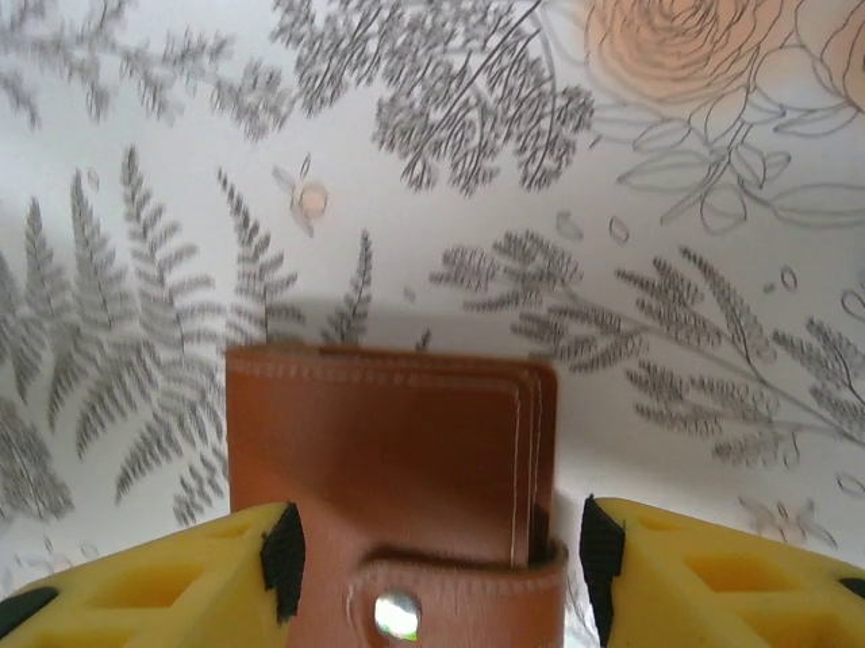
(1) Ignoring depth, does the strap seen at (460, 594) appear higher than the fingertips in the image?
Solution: No.
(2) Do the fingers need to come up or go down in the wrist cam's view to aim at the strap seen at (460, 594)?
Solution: Down.
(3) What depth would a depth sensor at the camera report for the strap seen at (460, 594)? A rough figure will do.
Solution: 11 centimetres.
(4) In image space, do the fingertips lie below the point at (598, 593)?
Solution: No.
